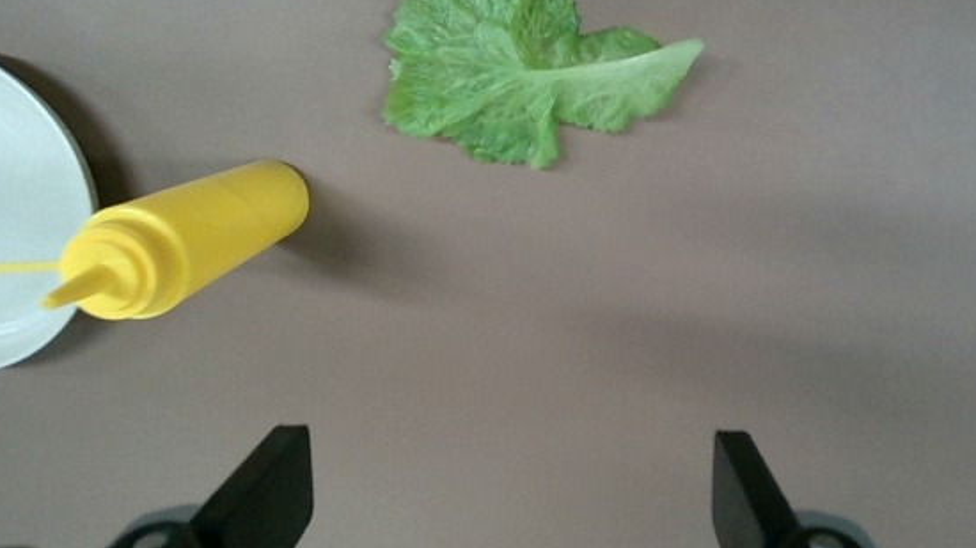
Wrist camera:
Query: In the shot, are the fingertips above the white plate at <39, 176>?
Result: No.
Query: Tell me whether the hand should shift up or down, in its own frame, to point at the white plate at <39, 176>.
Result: In the gripper frame, pointing straight at the white plate at <39, 176> requires the gripper to move up.
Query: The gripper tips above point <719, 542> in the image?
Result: Yes.
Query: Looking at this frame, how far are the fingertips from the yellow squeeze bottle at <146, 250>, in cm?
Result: 18.6 cm from the fingertips.
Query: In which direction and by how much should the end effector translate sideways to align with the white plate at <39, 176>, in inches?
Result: For the white plate at <39, 176>: 11.6 in to the left.
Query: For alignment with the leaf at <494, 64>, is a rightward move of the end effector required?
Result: No.
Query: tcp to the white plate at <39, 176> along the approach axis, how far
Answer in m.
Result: 0.247 m more.
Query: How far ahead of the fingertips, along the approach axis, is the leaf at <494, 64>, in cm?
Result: Estimated 22.2 cm.
